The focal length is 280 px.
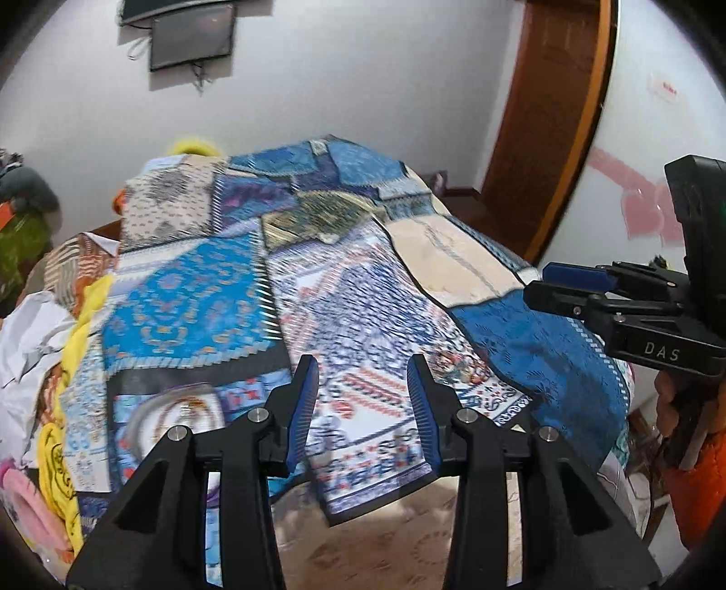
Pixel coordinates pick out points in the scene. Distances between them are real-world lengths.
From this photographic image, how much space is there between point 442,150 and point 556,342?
192.2 cm

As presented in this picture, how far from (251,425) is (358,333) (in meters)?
0.168

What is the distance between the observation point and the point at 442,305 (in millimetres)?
282

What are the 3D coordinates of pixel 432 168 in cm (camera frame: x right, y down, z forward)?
(50.7, -91.9, 187.5)

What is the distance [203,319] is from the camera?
0.896 ft

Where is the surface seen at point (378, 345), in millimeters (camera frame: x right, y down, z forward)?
(12, 44, 232)

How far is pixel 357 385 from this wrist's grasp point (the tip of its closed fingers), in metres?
0.085

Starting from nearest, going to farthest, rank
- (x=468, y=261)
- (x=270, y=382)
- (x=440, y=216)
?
(x=270, y=382) < (x=468, y=261) < (x=440, y=216)

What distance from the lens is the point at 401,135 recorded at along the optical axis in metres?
1.580

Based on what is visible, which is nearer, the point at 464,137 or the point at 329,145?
the point at 329,145

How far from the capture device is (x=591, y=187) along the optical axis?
829 millimetres

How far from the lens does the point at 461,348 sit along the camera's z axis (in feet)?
0.790

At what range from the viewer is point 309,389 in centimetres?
10.0

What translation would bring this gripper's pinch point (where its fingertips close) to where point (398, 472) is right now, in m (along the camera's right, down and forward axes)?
(0.022, 0.081, 0.021)

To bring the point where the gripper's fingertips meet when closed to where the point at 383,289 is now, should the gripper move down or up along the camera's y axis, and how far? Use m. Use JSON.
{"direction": "up", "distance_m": 0.038}

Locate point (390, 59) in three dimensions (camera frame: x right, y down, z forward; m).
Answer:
(0.153, -1.327, 1.169)

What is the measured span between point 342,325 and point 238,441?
181mm

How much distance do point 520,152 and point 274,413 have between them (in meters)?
2.196

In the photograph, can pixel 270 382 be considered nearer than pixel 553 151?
Yes

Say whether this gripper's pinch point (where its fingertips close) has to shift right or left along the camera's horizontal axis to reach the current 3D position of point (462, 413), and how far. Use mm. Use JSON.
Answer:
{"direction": "right", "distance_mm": 29}

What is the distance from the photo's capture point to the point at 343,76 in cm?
116.1

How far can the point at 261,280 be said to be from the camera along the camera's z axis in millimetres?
318

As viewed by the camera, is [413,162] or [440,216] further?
[413,162]

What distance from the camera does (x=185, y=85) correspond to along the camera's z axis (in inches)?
32.48

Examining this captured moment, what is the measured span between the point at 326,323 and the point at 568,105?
6.559ft

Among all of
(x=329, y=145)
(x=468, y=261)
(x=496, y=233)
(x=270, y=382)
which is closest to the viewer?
(x=270, y=382)

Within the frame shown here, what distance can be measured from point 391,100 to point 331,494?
1.779 meters
